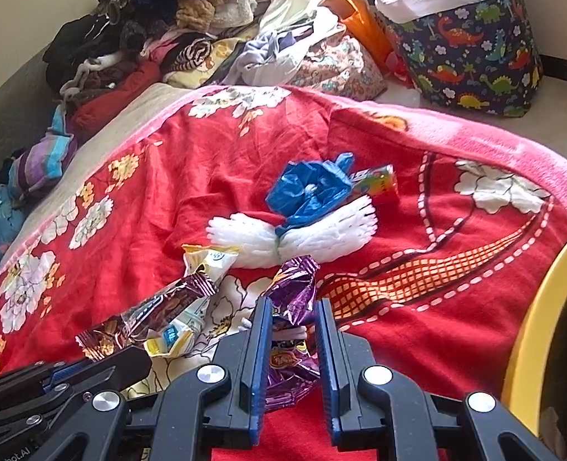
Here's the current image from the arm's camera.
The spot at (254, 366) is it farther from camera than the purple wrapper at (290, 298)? nope
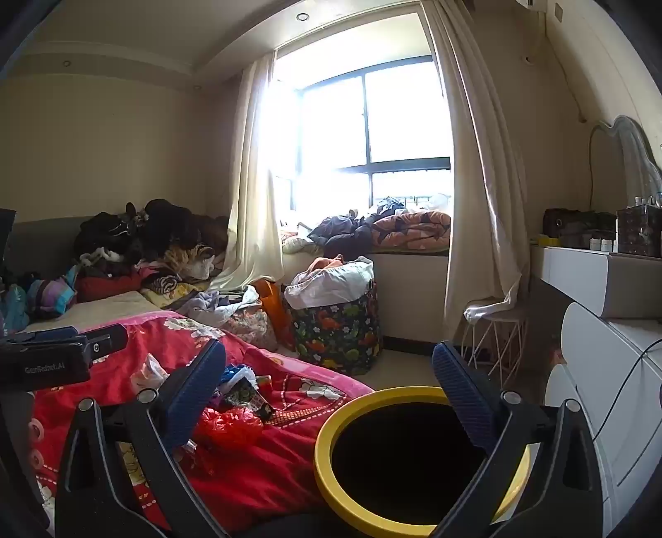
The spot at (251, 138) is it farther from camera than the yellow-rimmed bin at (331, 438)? yep
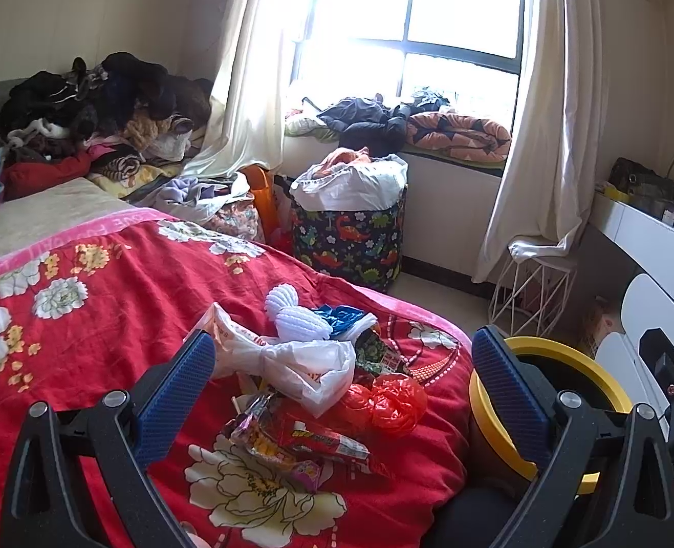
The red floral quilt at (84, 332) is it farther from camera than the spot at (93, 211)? nope
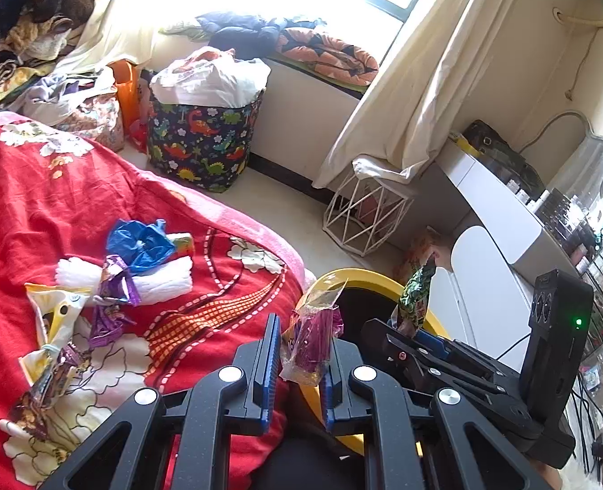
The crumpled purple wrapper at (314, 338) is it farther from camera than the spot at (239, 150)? nope
